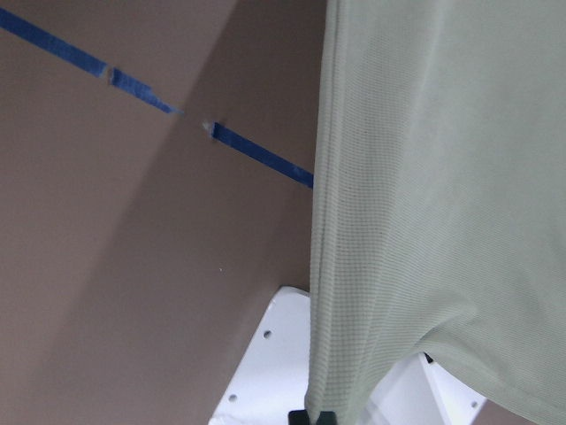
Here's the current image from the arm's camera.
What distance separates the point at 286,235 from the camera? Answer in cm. That's 31.8 cm.
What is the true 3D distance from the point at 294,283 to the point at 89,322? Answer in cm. Roughly 15.1 cm in a straight line.
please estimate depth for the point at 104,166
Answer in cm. Somewhere near 26.6 cm.
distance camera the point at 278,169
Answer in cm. Looks like 30.2 cm.
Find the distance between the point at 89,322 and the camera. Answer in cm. The depth is 28.8 cm.
